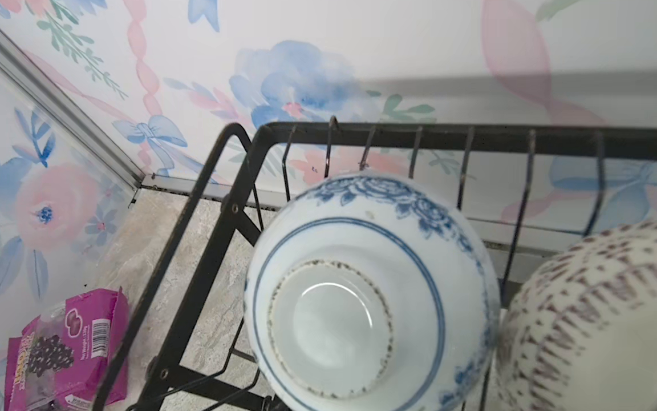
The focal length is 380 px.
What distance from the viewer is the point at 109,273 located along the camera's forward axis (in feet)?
1.81

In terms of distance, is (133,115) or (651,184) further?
(133,115)

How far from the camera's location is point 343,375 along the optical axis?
0.463 ft

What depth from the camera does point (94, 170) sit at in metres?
0.62

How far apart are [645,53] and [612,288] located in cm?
21.6

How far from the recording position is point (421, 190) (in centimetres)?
15.6

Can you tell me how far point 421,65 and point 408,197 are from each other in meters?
0.21

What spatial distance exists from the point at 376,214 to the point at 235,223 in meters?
0.11

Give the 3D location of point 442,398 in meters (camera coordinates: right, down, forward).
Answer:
(0.039, 0.065, 0.141)

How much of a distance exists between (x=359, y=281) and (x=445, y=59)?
9.25 inches

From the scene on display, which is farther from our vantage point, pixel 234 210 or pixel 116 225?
pixel 116 225

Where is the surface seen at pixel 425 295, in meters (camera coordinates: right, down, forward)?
(0.032, 0.030, 0.140)

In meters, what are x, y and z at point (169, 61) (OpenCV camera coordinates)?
(-0.177, -0.147, 0.408)

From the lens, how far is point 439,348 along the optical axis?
5.49 inches

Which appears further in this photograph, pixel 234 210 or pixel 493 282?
pixel 234 210

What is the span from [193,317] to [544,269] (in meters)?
0.16

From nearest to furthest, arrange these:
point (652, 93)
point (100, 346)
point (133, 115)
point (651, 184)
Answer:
point (652, 93) < point (651, 184) < point (100, 346) < point (133, 115)

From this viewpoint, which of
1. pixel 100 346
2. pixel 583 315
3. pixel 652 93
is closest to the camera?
pixel 583 315

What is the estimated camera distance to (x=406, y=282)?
140 millimetres

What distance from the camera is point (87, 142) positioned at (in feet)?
1.89

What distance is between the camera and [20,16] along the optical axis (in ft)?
1.36

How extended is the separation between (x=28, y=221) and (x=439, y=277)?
2.043 feet

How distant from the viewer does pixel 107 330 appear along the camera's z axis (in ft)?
1.43
